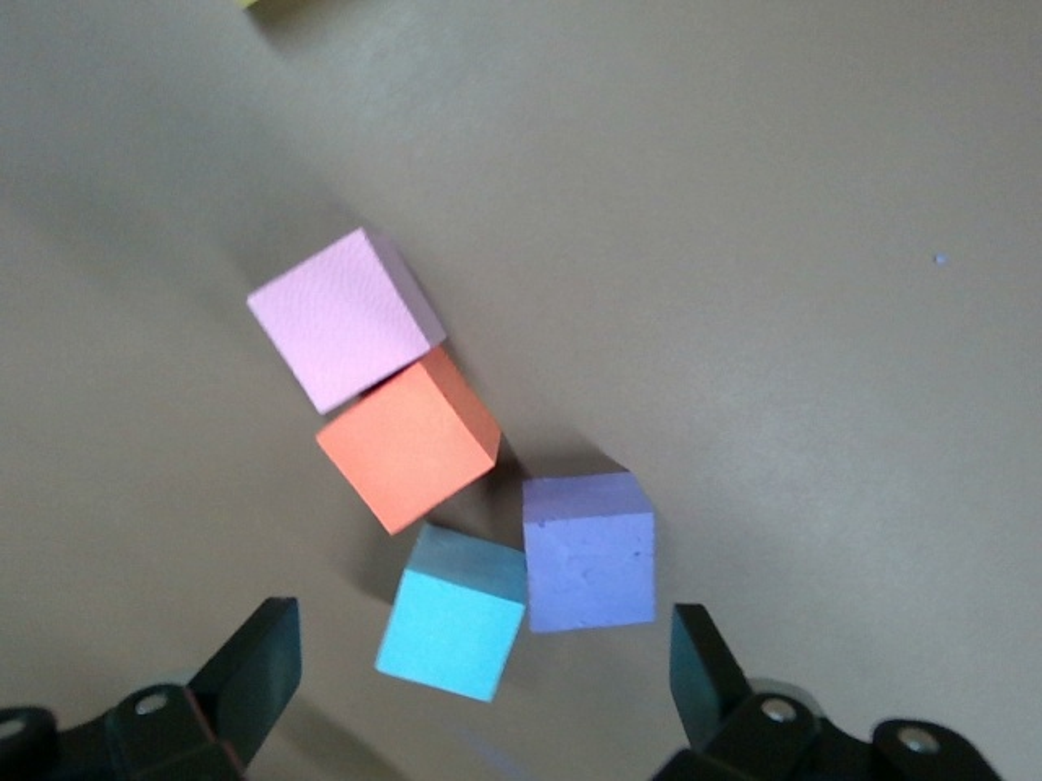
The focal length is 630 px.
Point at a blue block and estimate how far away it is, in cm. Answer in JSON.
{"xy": [453, 625], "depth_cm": 31.2}
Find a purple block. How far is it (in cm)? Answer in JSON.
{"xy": [349, 318], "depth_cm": 27.6}
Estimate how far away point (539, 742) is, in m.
0.392
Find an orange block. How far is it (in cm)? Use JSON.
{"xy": [417, 440], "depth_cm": 29.2}
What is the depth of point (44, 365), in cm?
34.5
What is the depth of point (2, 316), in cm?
34.0
